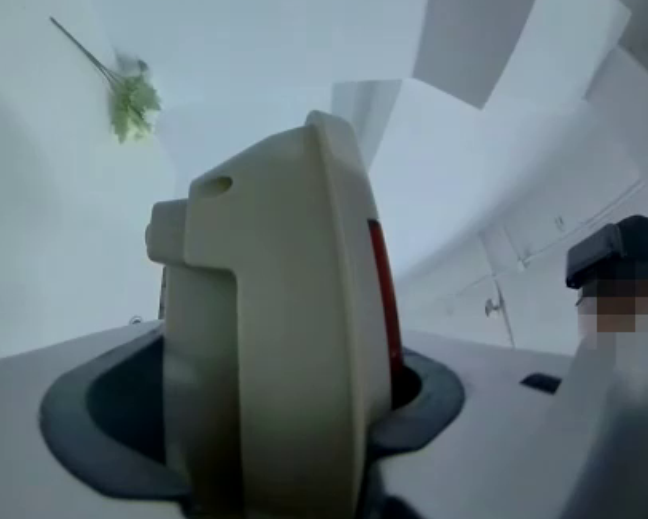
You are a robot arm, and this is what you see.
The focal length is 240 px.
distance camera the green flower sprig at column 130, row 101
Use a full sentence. Seen from the camera, the green flower sprig at column 130, row 101 lies at a depth of 267 mm.
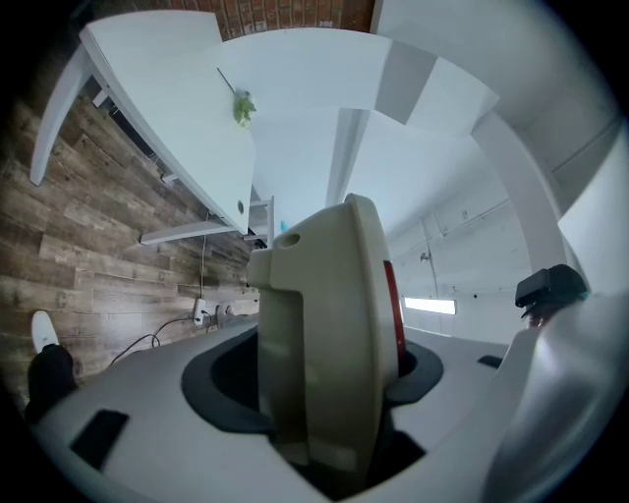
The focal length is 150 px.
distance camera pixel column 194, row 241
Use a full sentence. Seen from the camera, pixel column 194, row 241 lies at a depth of 1075 mm.
